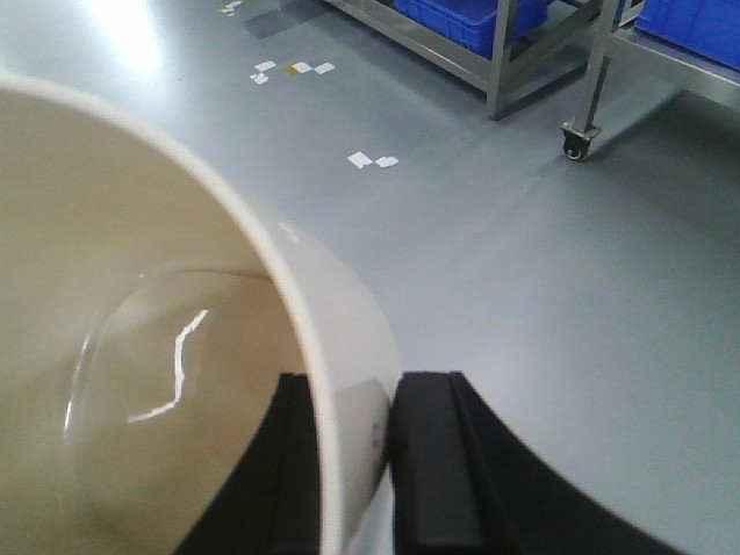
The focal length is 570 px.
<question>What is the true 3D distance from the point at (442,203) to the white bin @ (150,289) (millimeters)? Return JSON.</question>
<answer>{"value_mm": 1341}</answer>
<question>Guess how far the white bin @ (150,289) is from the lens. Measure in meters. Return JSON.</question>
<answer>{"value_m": 0.20}</answer>
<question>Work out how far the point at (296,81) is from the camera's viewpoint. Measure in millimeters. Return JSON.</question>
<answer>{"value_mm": 1882}</answer>
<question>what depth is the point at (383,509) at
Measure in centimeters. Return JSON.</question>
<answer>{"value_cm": 12}</answer>
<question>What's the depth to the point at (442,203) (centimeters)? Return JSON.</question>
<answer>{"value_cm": 150}</answer>
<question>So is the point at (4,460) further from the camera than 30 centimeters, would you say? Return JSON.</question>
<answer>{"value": false}</answer>
